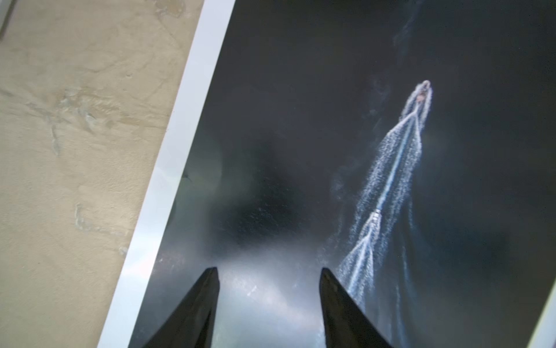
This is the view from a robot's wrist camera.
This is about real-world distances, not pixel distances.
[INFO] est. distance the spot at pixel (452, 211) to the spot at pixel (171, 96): 19.8 centimetres.
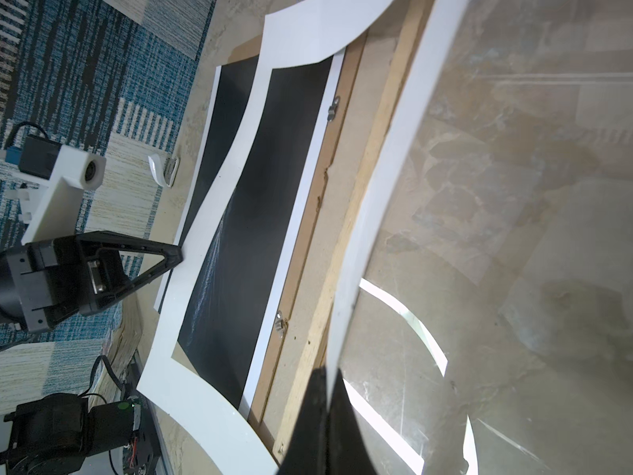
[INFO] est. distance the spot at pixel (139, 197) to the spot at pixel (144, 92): 21.9 centimetres.
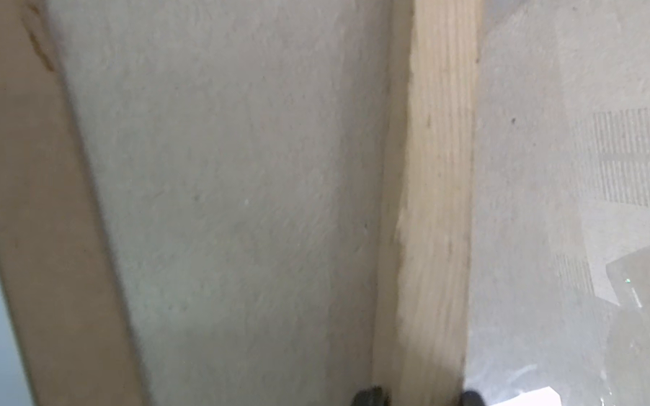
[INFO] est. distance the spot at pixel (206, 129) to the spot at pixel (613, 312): 10.6 centimetres.
